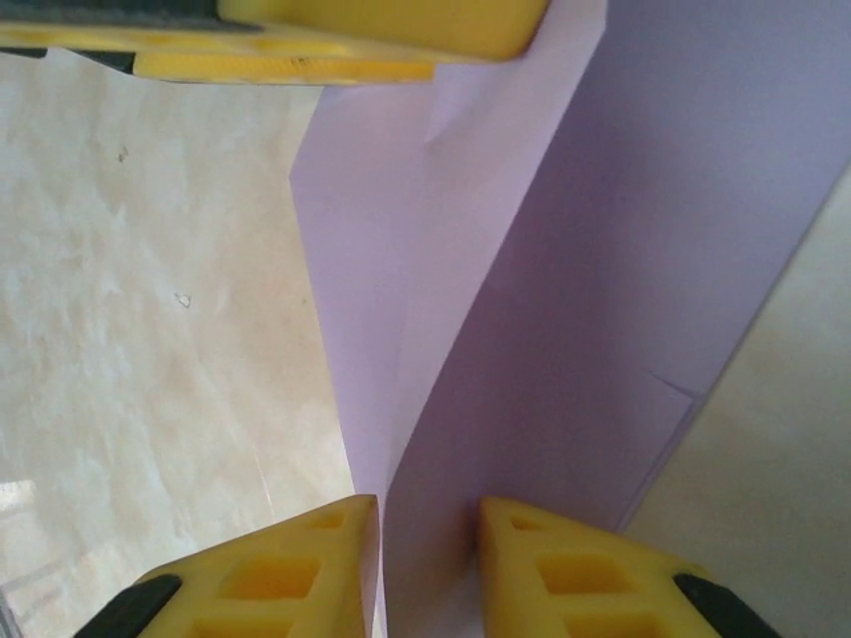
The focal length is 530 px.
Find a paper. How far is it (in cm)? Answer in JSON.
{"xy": [548, 392], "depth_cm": 8.6}
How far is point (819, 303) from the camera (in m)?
0.07
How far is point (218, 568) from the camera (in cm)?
6.6
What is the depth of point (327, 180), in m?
0.12
